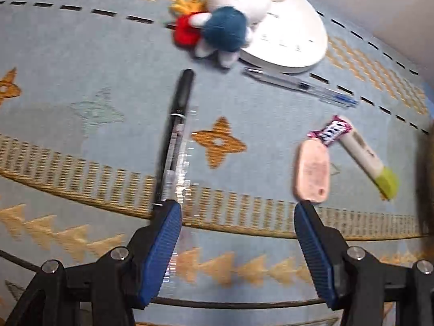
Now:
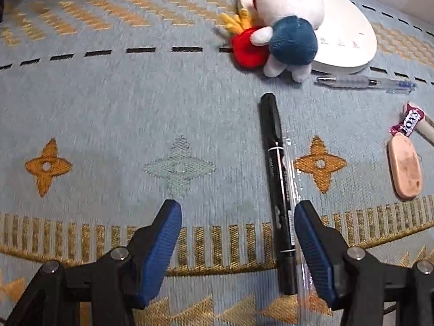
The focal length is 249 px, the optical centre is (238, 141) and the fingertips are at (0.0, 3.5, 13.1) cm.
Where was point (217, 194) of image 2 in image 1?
[118, 141]
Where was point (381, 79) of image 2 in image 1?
[316, 86]
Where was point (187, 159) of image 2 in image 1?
[104, 107]
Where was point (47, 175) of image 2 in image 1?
[1, 96]
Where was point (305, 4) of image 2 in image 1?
out of view
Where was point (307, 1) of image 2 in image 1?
out of view
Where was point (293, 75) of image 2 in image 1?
[219, 59]
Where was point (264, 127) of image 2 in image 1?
[175, 96]
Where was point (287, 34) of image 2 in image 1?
[217, 20]
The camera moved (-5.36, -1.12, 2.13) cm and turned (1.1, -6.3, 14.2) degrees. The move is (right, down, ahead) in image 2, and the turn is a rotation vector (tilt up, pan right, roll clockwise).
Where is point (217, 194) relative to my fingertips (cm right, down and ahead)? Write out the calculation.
Same point in image 1: (118, 141)
Lens distortion: too large to triangulate
Estimated depth ≈ 15.5 cm
Right of the camera = (x - centre x) · depth / focal length = (217 - 238) · 15.5 / 249 = -1.3 cm
Down from the camera = (y - centre y) · depth / focal length = (194 - 141) · 15.5 / 249 = 3.3 cm
Offset = (right, down, depth) - fingertips = (-1.3, 3.3, 15.5) - (0.0, 3.5, 13.1) = (-1.3, -0.2, 2.4) cm
Would the fingertips close on that exact spot? no
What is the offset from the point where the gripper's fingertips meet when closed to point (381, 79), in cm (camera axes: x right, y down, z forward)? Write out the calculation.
Same point in image 1: (316, 86)
Lens distortion: too large to triangulate
Estimated depth ≈ 21.8 cm
Right of the camera ≈ 14.6 cm
Down from the camera ≈ -6.3 cm
Offset = (right, down, depth) - fingertips = (14.6, -6.3, 21.8) - (0.0, 3.5, 13.1) = (14.6, -9.8, 8.7) cm
Would the fingertips close on that exact spot? no
